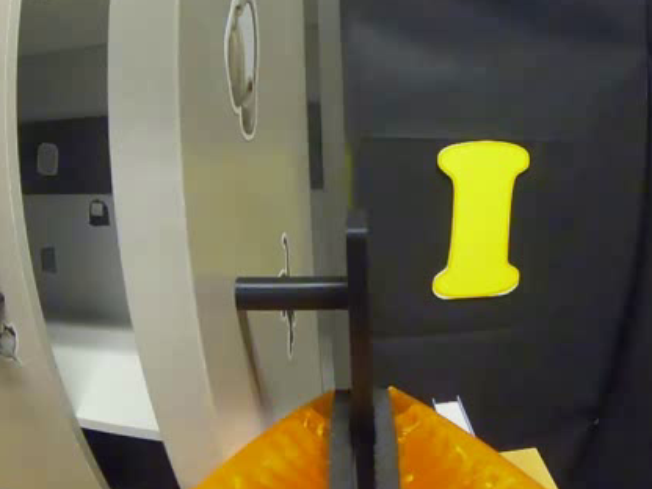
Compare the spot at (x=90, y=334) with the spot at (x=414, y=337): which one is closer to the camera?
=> the spot at (x=90, y=334)
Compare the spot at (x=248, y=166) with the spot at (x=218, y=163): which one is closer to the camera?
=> the spot at (x=218, y=163)
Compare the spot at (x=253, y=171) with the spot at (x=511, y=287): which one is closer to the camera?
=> the spot at (x=253, y=171)
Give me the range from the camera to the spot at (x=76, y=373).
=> 20.8in
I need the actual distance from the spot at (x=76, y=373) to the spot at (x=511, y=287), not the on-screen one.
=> 27.1in
